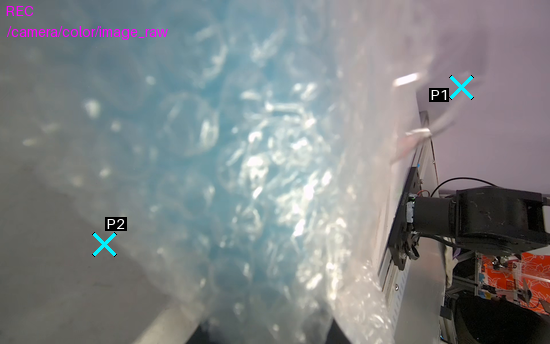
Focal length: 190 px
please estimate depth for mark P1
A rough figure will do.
45 centimeters.

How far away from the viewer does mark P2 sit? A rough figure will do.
8 centimeters.

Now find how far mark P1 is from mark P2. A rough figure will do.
67 centimeters.

